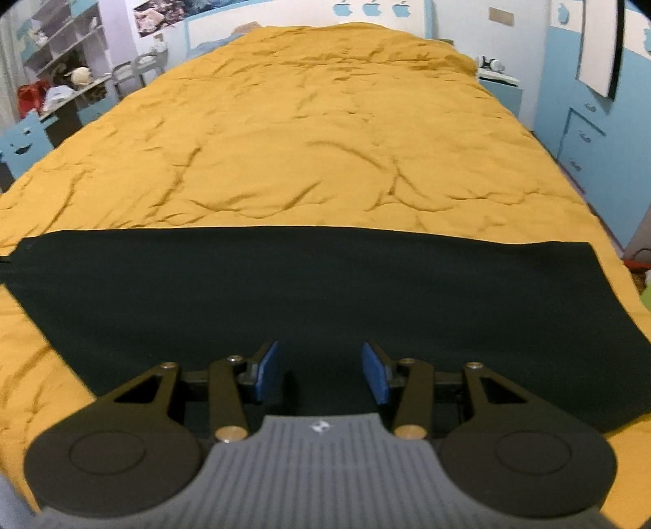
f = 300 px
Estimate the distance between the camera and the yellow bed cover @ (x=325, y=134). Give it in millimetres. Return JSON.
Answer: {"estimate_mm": 487}
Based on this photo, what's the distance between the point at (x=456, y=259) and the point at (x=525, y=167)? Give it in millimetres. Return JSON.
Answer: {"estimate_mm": 290}
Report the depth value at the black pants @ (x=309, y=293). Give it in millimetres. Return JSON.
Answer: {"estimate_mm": 230}
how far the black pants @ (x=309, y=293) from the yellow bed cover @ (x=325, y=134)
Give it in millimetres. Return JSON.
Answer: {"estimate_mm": 362}
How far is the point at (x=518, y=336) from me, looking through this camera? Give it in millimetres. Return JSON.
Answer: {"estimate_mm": 186}
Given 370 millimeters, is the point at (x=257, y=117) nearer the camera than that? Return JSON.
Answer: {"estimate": false}
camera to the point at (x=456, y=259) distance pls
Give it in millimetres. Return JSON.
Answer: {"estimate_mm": 247}
